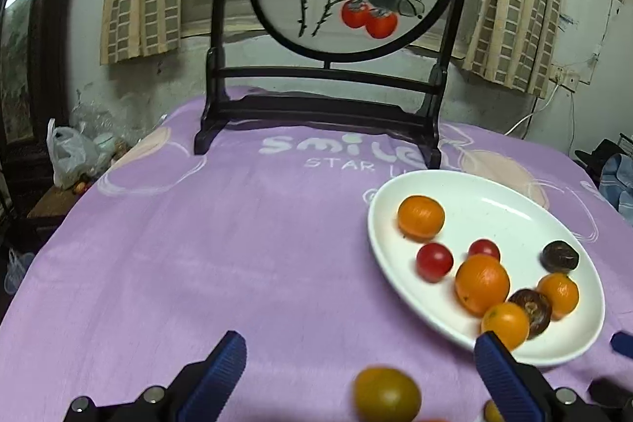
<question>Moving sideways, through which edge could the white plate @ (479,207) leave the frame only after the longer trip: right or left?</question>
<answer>left</answer>
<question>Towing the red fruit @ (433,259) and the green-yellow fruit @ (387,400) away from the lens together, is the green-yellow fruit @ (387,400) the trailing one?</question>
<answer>yes</answer>
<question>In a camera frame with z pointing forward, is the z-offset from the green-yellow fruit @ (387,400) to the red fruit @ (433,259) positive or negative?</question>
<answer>positive</answer>
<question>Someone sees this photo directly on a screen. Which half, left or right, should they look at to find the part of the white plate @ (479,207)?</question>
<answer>right</answer>
